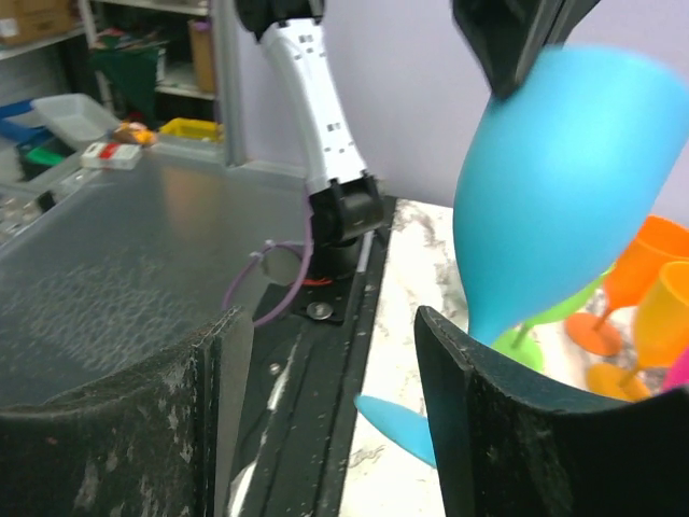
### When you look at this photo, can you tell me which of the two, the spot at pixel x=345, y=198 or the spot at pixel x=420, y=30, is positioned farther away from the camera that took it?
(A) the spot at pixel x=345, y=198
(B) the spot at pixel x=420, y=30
(B)

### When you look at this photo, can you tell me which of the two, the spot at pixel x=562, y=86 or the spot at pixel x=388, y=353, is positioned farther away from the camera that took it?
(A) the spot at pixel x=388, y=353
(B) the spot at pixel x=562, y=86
(A)

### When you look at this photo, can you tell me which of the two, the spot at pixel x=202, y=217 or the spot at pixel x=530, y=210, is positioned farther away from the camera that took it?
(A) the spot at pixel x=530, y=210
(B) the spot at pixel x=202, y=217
(B)

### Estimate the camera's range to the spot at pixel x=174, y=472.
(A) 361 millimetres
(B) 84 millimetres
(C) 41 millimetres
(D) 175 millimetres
(B)

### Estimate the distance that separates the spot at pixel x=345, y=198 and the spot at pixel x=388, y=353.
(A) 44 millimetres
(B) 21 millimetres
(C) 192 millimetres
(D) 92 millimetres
(C)

